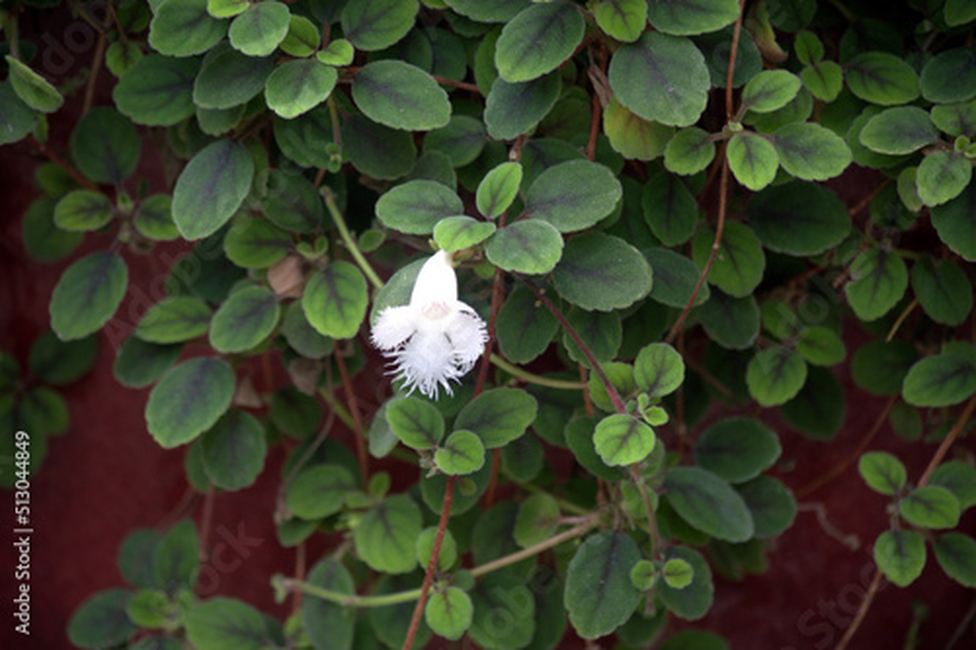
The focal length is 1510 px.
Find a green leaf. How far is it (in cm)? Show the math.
Position in the image: (602, 584)
Opposite edges: (590, 637), (613, 531)
Size in the image = sqrt((613 - 590)**2 + (637 - 531)**2) = 108 px
Actual size ~ 2.7 cm
Depth = focal length * actual size / size in the image = 1510 * 2.7 / 108 = 37.8 cm
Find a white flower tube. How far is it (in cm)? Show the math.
Position in the image: (432, 330)
Opposite edges: (424, 393), (442, 250)
Size in the image = sqrt((442 - 424)**2 + (393 - 250)**2) = 144 px
Actual size ~ 3.3 cm
Depth = focal length * actual size / size in the image = 1510 * 3.3 / 144 = 34.6 cm
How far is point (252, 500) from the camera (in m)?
0.489
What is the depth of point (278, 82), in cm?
36.9
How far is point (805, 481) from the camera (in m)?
0.480
